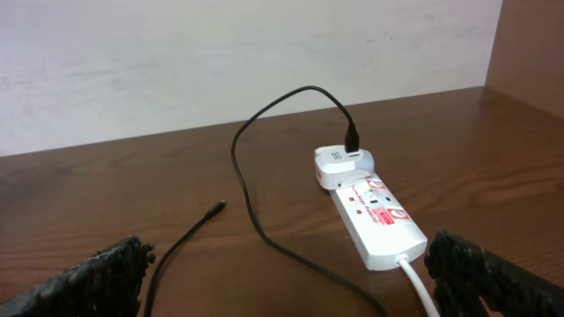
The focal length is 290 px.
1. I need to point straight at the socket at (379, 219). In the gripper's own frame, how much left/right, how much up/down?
right by 0.104 metres and down by 0.114 metres
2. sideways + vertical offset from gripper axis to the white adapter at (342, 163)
right by 0.074 metres and down by 0.080 metres
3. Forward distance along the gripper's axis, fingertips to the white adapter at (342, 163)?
0.243 metres
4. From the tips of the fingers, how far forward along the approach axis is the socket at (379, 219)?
0.176 metres
